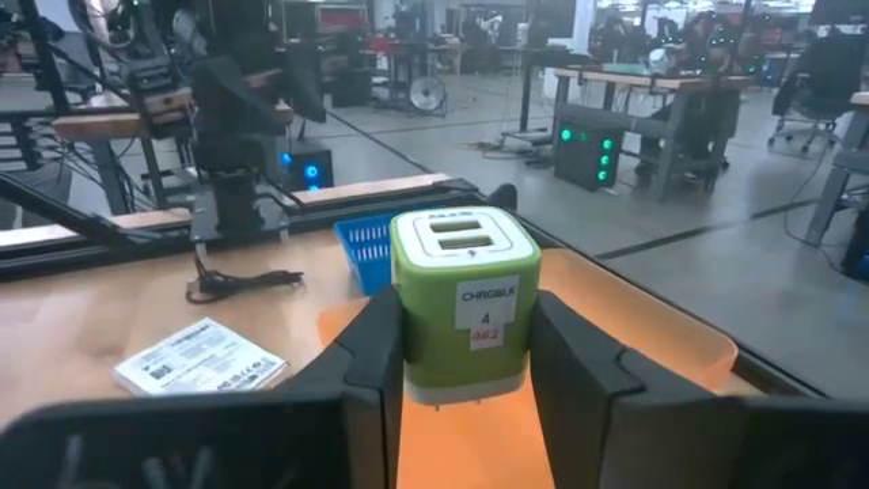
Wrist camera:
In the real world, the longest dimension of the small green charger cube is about 5cm.
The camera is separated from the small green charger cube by 10cm.
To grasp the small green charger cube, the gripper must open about 3cm.
